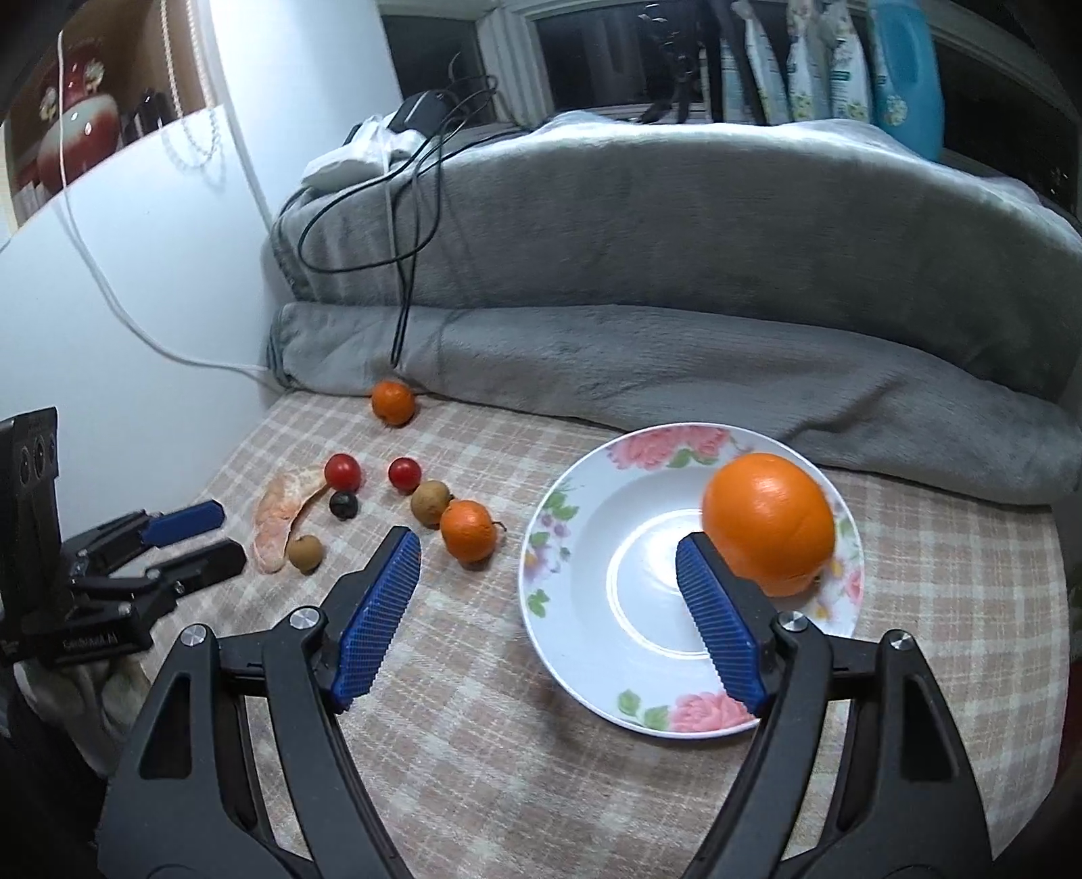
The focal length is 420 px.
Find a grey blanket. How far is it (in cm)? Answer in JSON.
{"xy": [851, 401], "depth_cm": 21.4}
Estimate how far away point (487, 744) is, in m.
0.16
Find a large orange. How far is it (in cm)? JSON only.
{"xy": [768, 520], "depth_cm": 15.9}
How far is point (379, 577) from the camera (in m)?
0.09
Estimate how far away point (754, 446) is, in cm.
22.8
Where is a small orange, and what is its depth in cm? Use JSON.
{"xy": [392, 401], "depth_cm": 34.4}
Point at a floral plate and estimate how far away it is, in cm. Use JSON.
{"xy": [610, 627], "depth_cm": 19.0}
